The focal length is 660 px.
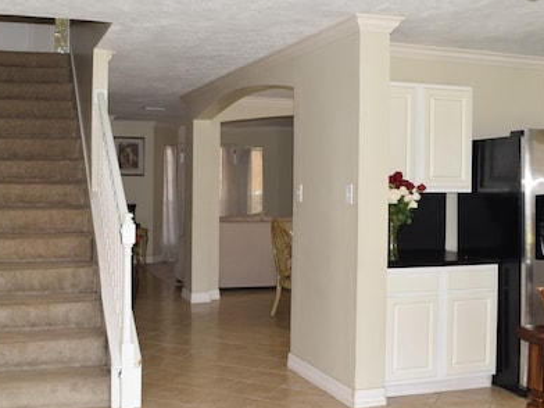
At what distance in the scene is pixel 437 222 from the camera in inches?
205

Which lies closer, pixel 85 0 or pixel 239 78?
pixel 85 0

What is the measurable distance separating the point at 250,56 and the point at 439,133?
1.60 meters

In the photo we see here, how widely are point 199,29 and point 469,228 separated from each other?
247 centimetres

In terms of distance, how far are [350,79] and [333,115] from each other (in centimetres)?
31

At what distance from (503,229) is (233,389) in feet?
7.00

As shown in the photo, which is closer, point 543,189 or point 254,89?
point 543,189

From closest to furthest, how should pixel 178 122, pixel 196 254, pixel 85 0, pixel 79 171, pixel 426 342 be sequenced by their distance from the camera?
pixel 85 0
pixel 426 342
pixel 79 171
pixel 196 254
pixel 178 122

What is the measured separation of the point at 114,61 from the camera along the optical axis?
5408mm

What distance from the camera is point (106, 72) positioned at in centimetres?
496

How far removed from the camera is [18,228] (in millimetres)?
4998

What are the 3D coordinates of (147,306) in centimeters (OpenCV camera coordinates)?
(-139, 114, 737)

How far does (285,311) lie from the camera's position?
23.8 ft

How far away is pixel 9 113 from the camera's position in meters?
6.04

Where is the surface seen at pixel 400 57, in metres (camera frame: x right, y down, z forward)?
(0.93, -1.06, 4.87)

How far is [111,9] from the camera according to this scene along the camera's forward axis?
12.3ft

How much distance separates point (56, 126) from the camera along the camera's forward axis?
5.96 m

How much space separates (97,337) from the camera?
422cm

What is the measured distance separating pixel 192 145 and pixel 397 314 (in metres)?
3.96

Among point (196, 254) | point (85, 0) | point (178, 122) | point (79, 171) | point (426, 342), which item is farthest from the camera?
point (178, 122)

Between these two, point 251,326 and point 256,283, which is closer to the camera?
point 251,326

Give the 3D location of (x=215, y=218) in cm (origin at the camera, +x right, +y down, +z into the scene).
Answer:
(-66, 17, 775)

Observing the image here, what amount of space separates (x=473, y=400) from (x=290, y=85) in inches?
99.3
